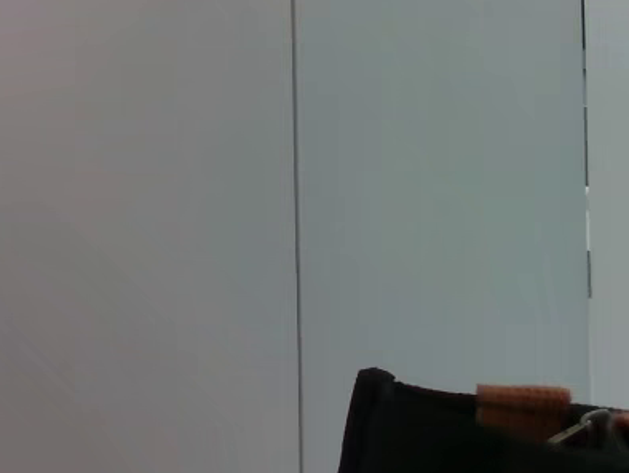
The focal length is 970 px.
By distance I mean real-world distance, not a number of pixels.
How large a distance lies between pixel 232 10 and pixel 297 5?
57 mm

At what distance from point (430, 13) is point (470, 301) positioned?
0.202 m

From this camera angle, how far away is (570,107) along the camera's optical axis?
2.629ft

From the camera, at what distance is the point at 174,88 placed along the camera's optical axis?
0.454 m

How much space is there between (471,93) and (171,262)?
0.307m

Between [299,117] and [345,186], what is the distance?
0.184ft

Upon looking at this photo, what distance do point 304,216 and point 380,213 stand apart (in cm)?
7.5

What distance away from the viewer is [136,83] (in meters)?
0.438

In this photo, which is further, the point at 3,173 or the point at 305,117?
the point at 305,117

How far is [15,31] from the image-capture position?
1.289 feet

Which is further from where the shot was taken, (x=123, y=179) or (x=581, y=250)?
(x=581, y=250)

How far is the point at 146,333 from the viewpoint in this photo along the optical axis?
44.6 centimetres

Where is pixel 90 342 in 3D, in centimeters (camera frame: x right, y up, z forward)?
(-9.5, -4.5, 42.4)

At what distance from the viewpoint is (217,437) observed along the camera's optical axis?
48.5 centimetres

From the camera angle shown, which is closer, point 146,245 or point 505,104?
point 146,245

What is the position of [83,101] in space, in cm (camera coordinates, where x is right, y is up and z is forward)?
(-9.7, 5.7, 41.7)

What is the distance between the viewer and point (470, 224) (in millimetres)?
681

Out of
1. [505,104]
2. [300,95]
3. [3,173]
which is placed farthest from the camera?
[505,104]

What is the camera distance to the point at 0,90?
1.277 feet

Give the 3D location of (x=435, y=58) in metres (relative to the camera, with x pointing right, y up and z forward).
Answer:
(0.080, 0.119, 0.640)

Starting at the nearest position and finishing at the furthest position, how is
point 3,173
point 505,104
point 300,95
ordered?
point 3,173 → point 300,95 → point 505,104

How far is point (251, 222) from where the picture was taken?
497 mm
